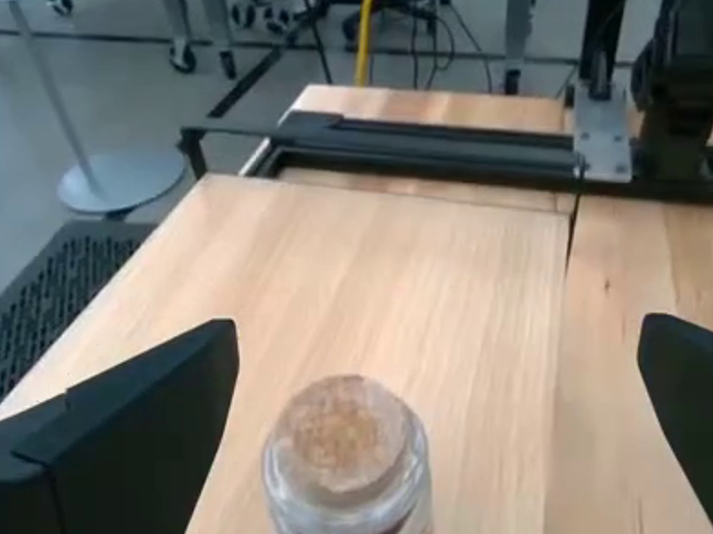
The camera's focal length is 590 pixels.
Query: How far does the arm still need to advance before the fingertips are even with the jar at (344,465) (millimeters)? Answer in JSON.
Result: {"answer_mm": 5}
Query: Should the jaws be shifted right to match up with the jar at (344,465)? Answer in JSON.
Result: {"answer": false}
